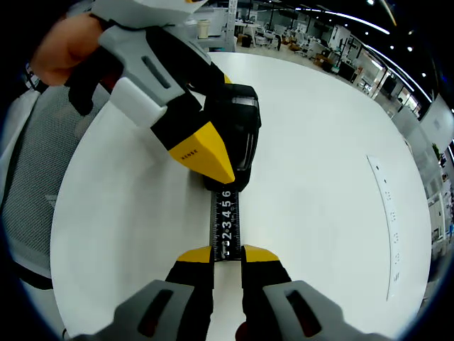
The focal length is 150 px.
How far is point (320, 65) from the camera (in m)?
2.890
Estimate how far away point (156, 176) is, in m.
0.159
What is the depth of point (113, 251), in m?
0.112
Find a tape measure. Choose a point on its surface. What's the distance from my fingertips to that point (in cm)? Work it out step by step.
Where the fingertips would meet: pixel (234, 244), depth ≈ 12.5 cm
Tape measure: pixel (224, 224), depth ≈ 12.4 cm
Ahead = object depth - fingertip depth = 12.4 - 12.5 = -0.1 cm
Right of the fingertips ≈ -0.8 cm
Down from the fingertips ≈ -2.0 cm
Straight-line distance = √(ahead² + right² + down²) = √((-0.1)² + (-0.8)² + (-2.0)²) = 2.2 cm
